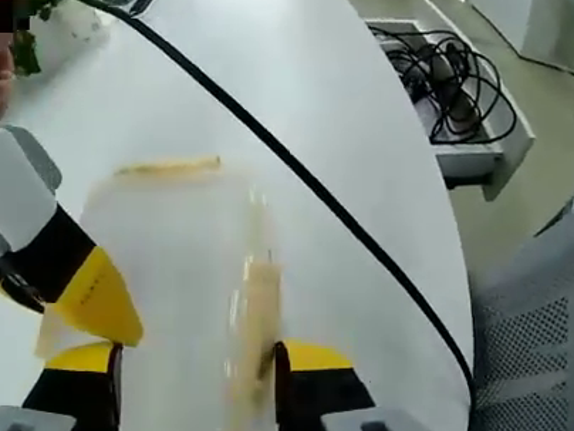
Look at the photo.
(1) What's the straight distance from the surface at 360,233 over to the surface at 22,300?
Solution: 0.213 meters
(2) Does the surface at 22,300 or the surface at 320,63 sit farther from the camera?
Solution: the surface at 320,63
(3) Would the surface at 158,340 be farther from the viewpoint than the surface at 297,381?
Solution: yes
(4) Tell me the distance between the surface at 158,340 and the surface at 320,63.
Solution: 0.305 meters
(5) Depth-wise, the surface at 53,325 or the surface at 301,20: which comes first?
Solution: the surface at 53,325
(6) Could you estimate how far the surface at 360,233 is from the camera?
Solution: 0.209 meters
